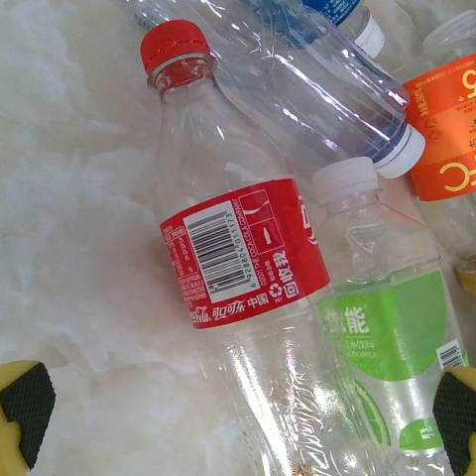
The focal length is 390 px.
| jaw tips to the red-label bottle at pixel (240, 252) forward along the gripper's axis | 54 millimeters. |
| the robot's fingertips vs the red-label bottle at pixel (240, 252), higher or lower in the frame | Lower. |
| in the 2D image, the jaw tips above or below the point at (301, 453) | Above. |
